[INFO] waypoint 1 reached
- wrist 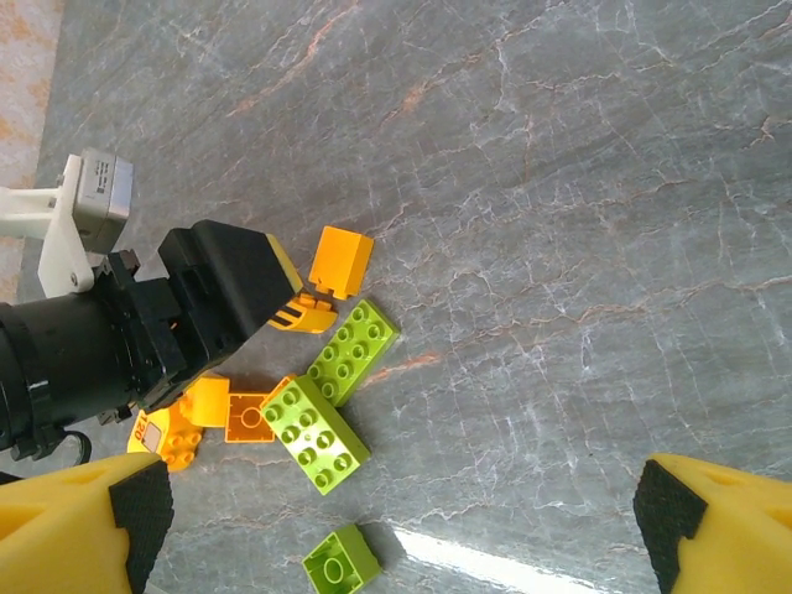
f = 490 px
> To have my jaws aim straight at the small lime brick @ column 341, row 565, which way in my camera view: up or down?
down
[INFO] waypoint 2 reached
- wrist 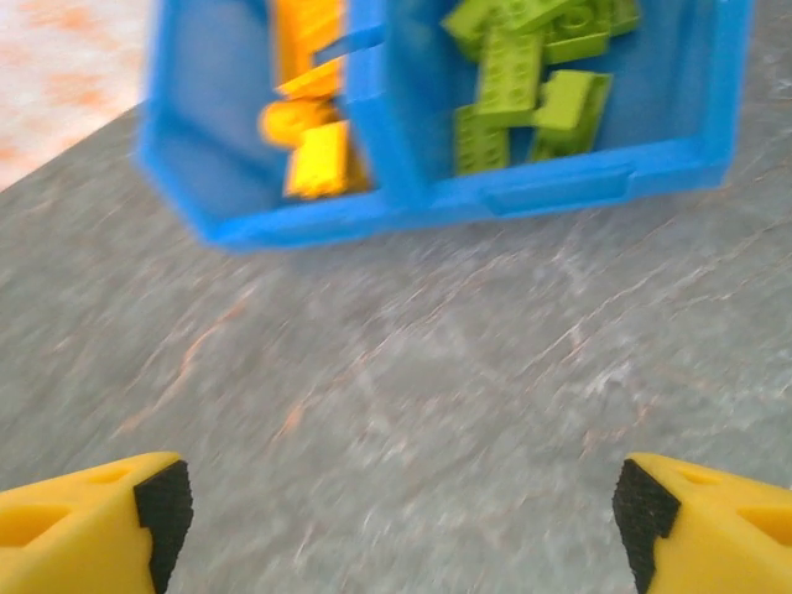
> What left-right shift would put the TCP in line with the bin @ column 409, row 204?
0.004 m to the right
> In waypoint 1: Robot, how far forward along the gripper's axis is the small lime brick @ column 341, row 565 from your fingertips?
0.105 m
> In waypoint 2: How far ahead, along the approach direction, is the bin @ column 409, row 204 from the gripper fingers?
0.192 m
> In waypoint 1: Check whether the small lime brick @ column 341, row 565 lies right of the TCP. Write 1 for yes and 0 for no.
0
